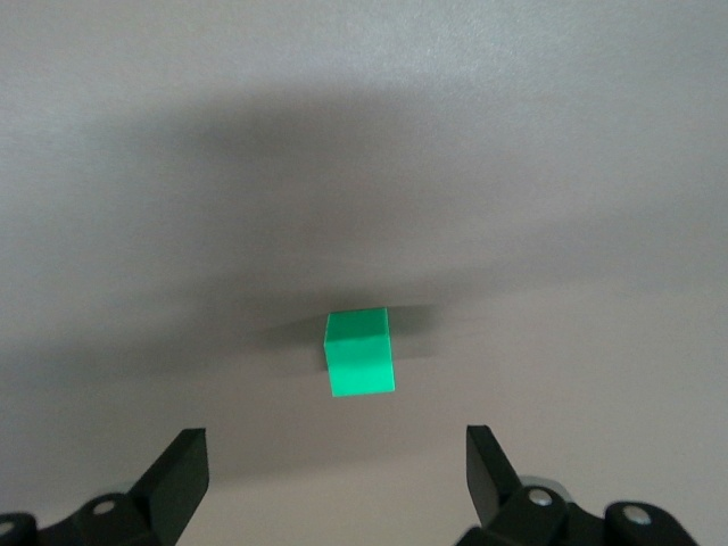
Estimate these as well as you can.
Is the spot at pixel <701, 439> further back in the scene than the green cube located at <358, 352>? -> Yep.
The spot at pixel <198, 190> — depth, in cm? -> Approximately 23.8 cm.
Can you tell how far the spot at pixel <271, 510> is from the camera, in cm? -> Estimated at 32.8 cm.
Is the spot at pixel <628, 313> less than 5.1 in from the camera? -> Nope.
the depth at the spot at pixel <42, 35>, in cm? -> Looks like 20.9 cm.
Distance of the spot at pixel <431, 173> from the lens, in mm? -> 235 mm or so.
